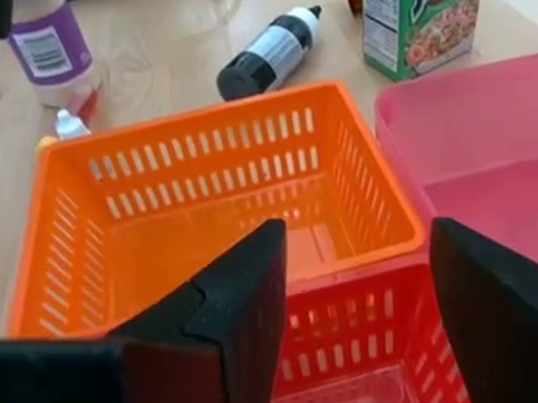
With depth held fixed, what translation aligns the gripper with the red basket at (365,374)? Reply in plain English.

Aiming the tool tip at the red basket at (365,374) without moving forward requires 12 millimeters right and 100 millimeters down.

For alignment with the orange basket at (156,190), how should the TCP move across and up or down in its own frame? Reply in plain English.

The in-plane displacement from the gripper axis to the orange basket at (156,190) amounts to 93 millimeters left and 58 millimeters down.

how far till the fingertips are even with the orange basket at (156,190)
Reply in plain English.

For the fingertips to be even with the orange basket at (156,190), the arm must advance 149 millimeters.

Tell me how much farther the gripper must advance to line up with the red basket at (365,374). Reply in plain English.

The gripper's remaining advance to be level with the red basket at (365,374) is 63 millimeters.

